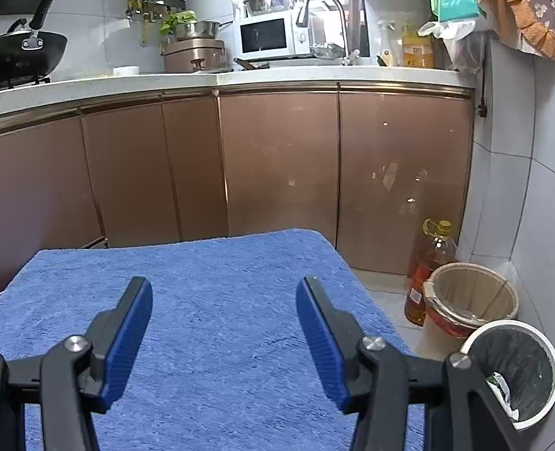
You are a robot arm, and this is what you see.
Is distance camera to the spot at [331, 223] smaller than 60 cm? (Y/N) N
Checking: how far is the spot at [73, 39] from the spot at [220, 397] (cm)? I'd say 139.5 cm.
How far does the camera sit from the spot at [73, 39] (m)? Its depth is about 0.928 m.
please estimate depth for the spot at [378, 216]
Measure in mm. 1058 mm, roughly.
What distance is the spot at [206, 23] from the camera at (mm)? 1273 mm or so.
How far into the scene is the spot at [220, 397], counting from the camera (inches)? Roughly 10.9 in.
